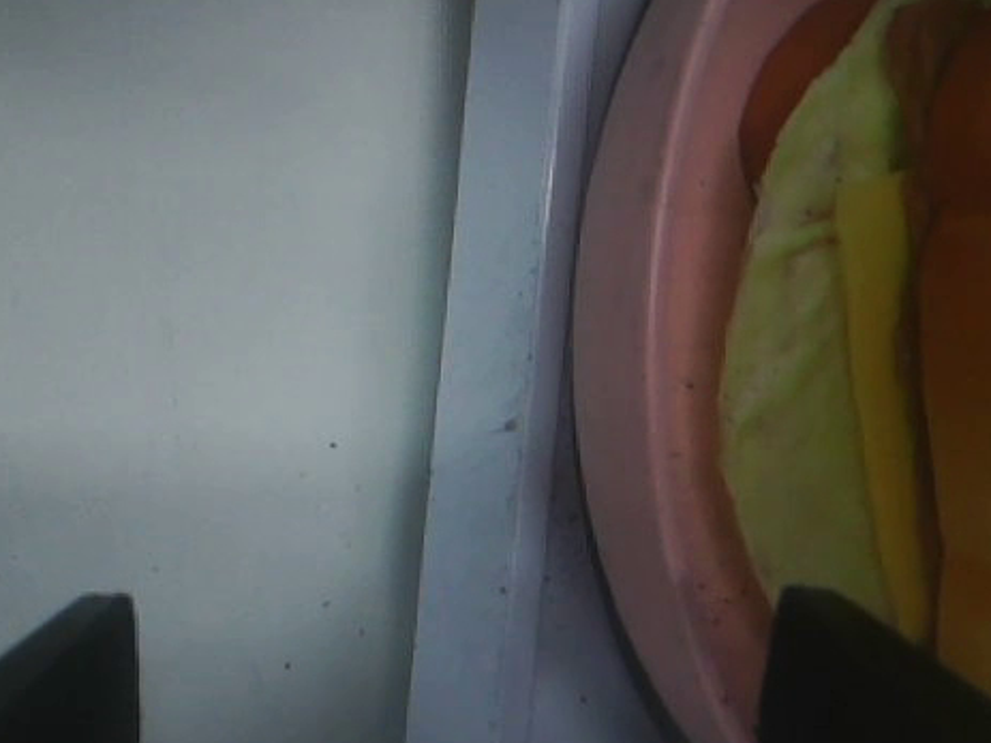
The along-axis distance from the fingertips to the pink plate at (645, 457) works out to 5.0 cm.
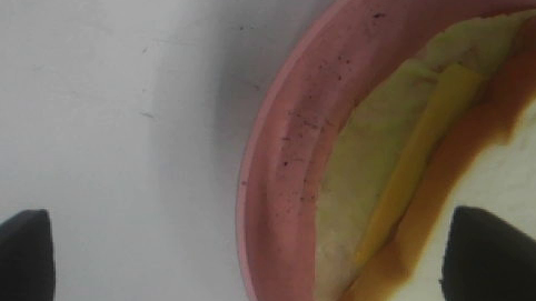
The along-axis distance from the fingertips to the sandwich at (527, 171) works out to 5.3 cm.
